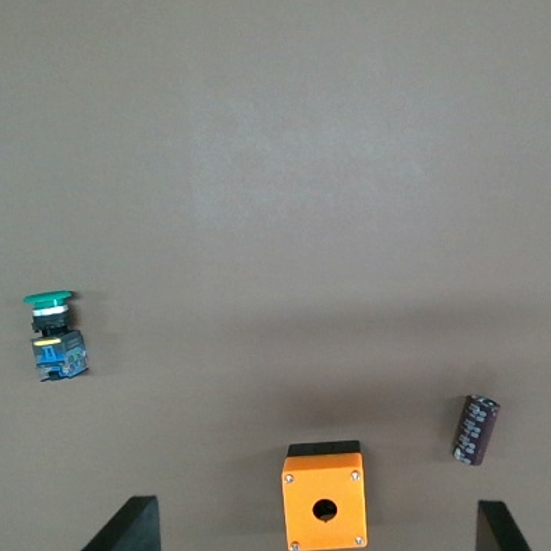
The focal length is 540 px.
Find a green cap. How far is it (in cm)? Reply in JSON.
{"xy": [49, 299], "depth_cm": 48.3}
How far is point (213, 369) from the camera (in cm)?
52.3
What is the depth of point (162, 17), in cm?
46.6
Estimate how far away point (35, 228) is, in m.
0.494
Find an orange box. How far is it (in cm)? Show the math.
Position in the image: (322, 478)
Opposite edges: (320, 444), (327, 548)
Apparent size = √((327 - 320)² + (548 - 444)²) = 104 px
True size ≈ 9.5 cm
Distance from the camera = focal length · true size / apparent size = 540 · 9.5 / 104 = 49.3 cm
